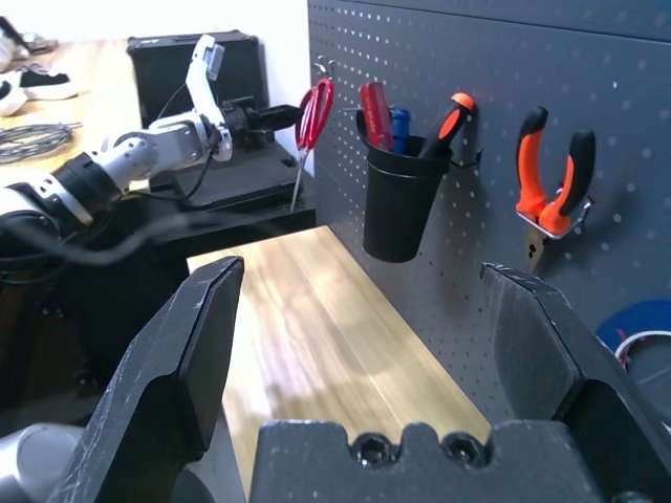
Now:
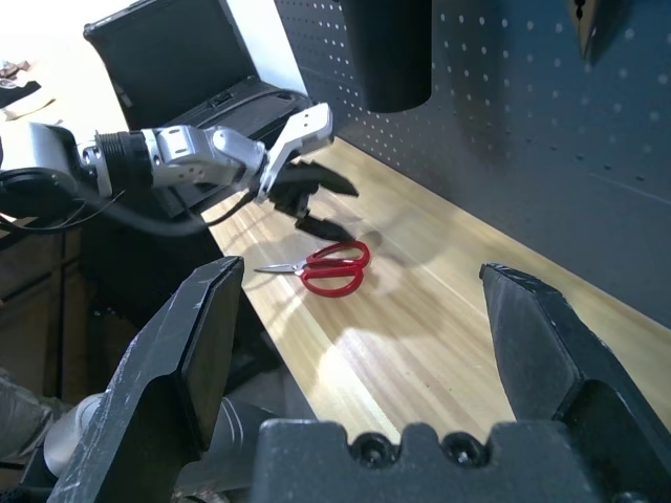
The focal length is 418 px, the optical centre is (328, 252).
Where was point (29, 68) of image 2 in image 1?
[59, 50]
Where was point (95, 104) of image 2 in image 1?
[118, 118]
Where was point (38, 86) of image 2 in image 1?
[67, 79]
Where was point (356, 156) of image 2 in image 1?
[340, 253]
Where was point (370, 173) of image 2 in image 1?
[348, 273]
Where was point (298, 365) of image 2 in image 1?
[240, 438]
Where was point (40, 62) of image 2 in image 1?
[74, 48]
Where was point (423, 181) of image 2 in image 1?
[390, 298]
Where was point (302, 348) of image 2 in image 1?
[248, 423]
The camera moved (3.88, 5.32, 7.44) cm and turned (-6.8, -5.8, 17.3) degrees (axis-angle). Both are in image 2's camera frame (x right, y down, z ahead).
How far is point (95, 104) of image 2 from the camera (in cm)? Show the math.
Match in image 1: (118, 118)
Lens distortion: small
Without the rotation = (118, 118) rotated by (6.8, 5.8, -17.3) degrees = (125, 133)
Disparity in x = 125 − 95 = 30 px
Pixels from centre = 125 − 328 = -203 px
Depth = (focal length × move right − pixels from centre × move ahead) / disparity = (418 × 3.88 − (-203) × 7.44) / 30 = (1621.84 − (-1510.32)) / 30 = 3132.16 / 30 = 104.4 cm
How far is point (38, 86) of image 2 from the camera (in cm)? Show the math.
Match in image 1: (67, 79)
Lens distortion: small
Without the rotation = (67, 79) rotated by (6.8, 5.8, -17.3) degrees = (67, 111)
Disparity in x = 67 − 38 = 29 px
Pixels from centre = 67 − 328 = -261 px
Depth = (focal length × move right − pixels from centre × move ahead) / disparity = (418 × 3.88 − (-261) × 7.44) / 29 = (1621.84 − (-1941.84)) / 29 = 3563.68 / 29 = 122.9 cm
